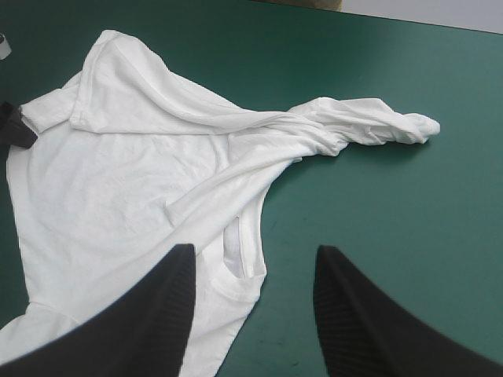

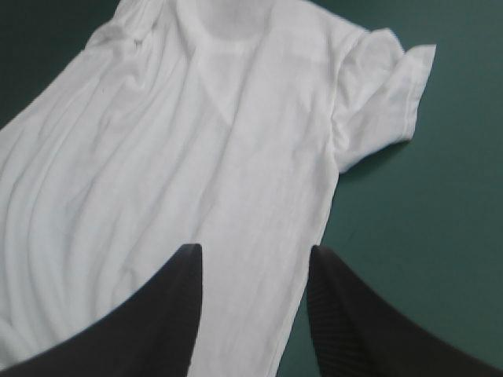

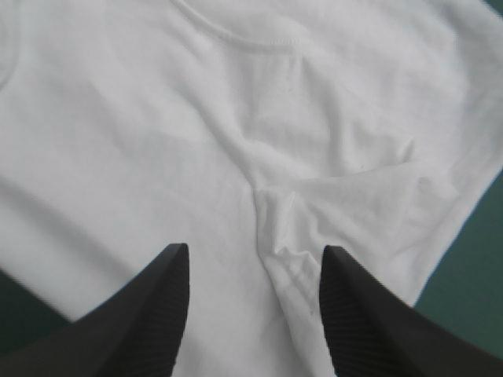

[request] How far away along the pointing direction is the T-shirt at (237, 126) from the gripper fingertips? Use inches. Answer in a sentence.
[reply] For the fingertips to be even with the T-shirt at (237, 126), the arm must advance 6.2 inches.
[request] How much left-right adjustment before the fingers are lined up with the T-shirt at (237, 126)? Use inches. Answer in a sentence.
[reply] For the fingers to line up with the T-shirt at (237, 126), the hand should shift 0.4 inches left.
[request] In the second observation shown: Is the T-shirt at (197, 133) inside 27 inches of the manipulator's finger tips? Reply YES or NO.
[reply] YES
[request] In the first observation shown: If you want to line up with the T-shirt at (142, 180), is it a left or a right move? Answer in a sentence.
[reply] With the gripper as reference, the T-shirt at (142, 180) sits to the left.
